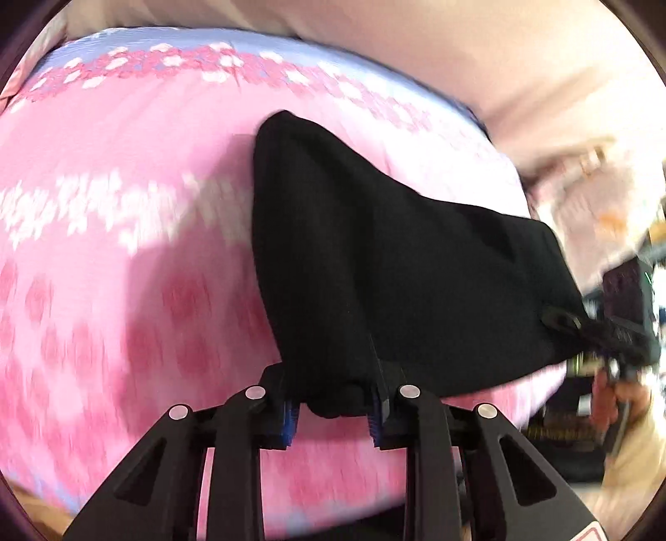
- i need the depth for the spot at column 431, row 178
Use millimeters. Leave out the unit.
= 325
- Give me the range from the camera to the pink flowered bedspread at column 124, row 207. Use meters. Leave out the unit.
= 0.142
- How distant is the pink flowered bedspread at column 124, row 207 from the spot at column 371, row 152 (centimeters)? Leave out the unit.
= 26.5
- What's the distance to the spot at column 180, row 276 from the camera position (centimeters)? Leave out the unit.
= 15.2
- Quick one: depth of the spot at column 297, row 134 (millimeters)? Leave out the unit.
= 182
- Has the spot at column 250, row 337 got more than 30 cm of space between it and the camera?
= no
